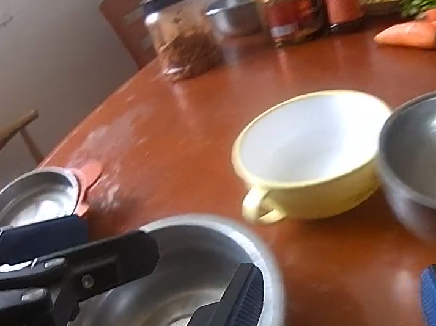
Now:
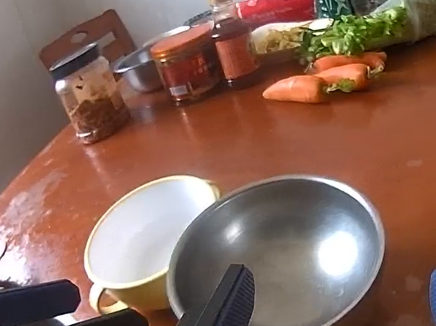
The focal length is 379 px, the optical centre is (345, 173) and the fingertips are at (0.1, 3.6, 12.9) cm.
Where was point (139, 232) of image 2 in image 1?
[291, 142]
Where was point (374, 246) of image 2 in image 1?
out of view
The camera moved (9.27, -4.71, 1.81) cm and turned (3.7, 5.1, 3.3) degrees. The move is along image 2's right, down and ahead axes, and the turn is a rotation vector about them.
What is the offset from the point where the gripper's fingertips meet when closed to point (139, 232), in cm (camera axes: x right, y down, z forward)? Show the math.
Match in image 1: (291, 142)
Lens distortion: too large to triangulate
Estimated depth ≈ 27.6 cm
Right of the camera ≈ -16.9 cm
Down from the camera ≈ 4.9 cm
From the fingertips = (right, down, depth) − fingertips = (-16.9, 4.9, 27.6) − (0.1, 3.6, 12.9) = (-17.0, 1.3, 14.7) cm
Between the fingers? no
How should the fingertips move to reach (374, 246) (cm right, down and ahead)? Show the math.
Match in image 1: out of view, so can't triangulate
Estimated depth ≈ 18.6 cm
Right of the camera = (x − centre x) × depth / focal length = (374 − 345) × 18.6 / 379 = 1.4 cm
Down from the camera = (y − centre y) × depth / focal length = (246 − 173) × 18.6 / 379 = 3.6 cm
From the fingertips = (right, down, depth) − fingertips = (1.4, 3.6, 18.6) − (0.1, 3.6, 12.9) = (1.3, 0.0, 5.7) cm
Between the fingers? no
